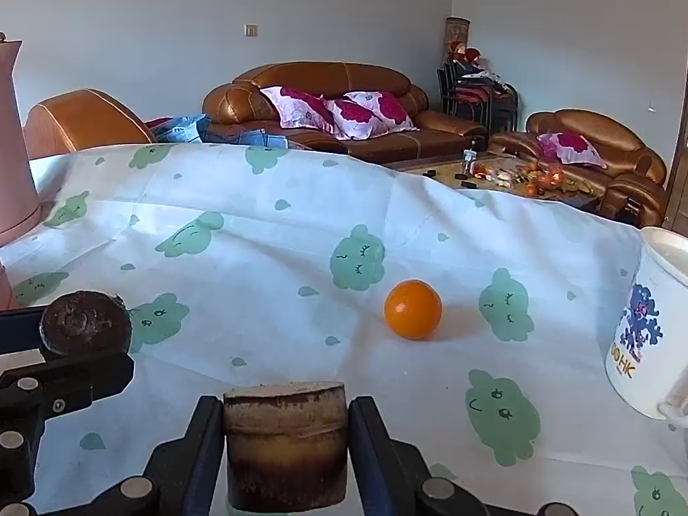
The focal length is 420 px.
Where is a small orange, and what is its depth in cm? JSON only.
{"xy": [412, 306], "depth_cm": 24.1}
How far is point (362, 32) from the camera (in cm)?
301.8
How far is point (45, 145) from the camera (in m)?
1.303
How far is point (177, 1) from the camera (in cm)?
210.9
